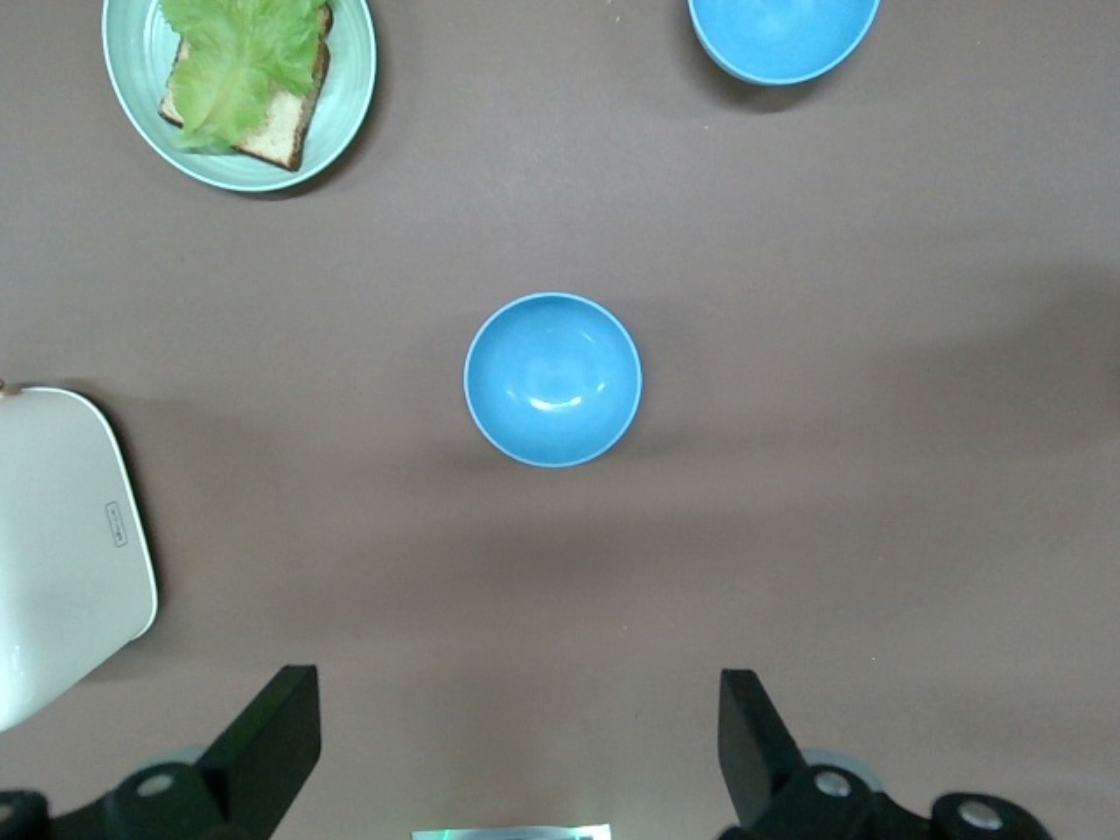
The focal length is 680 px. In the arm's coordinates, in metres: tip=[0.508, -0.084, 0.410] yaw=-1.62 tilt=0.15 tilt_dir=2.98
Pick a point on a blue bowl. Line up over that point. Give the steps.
Blue bowl: at (553, 368)
Going straight down, the gripper lands at: (560, 389)
Offset right in the picture ≈ -0.005 m
Offset up in the picture ≈ 0.018 m
Picture right, in the arm's axes = (cos(yaw), sin(yaw)) = (cos(-1.62), sin(-1.62)) = (-0.049, -0.999)
Picture up, in the arm's axes = (-sin(yaw), cos(yaw)) = (0.999, -0.049)
Move = offset right * picture right + offset up * picture up = -0.005 * (-0.049, -0.999) + 0.018 * (0.999, -0.049) = (0.018, 0.004) m
New position = tip + move = (0.508, -0.084) + (0.018, 0.004) = (0.526, -0.080) m
Length of the move = sqrt(0.018^2 + 0.004^2) = 0.018 m
Already lined up (within 0.02 m)? 0.018 < 0.02, so yes
